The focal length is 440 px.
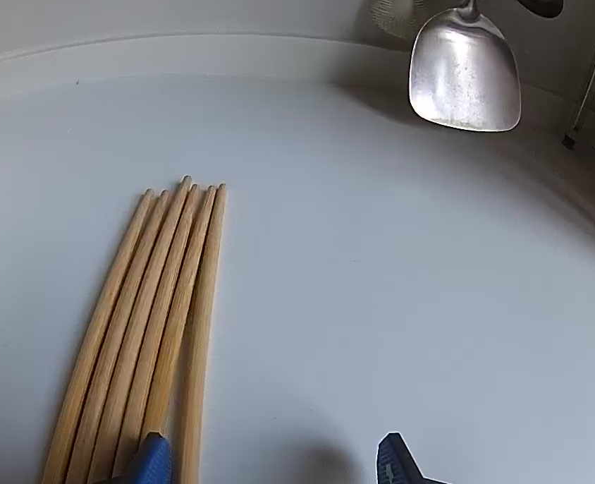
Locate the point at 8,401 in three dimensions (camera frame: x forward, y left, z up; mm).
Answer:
(121, 103, -51)

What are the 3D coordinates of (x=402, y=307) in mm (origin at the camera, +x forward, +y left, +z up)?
(172, -43, -25)

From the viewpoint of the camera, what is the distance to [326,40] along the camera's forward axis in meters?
0.352

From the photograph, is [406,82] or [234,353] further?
[406,82]

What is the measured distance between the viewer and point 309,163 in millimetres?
252

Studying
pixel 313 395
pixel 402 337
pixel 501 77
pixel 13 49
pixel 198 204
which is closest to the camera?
pixel 313 395

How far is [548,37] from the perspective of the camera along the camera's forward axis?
329mm

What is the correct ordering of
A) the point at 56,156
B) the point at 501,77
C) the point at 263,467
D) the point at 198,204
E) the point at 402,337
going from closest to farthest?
the point at 263,467, the point at 402,337, the point at 198,204, the point at 56,156, the point at 501,77

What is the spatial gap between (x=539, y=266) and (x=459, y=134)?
148 mm

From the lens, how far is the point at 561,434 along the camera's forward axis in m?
0.132

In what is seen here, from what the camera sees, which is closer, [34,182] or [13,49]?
[34,182]

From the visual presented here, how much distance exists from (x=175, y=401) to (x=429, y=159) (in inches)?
8.74

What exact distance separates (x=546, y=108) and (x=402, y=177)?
0.236 meters

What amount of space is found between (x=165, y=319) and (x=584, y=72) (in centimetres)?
43.8

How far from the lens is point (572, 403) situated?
143mm

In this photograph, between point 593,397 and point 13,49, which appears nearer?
point 593,397

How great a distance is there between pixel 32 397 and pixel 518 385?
182 mm

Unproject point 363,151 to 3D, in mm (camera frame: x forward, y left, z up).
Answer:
(272, -42, 59)

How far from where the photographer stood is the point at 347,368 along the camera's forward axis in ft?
0.480

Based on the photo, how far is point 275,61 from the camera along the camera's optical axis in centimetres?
36.3

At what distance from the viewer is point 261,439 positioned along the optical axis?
4.84 inches

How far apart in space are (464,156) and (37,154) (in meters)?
0.290

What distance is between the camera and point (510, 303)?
0.182 metres
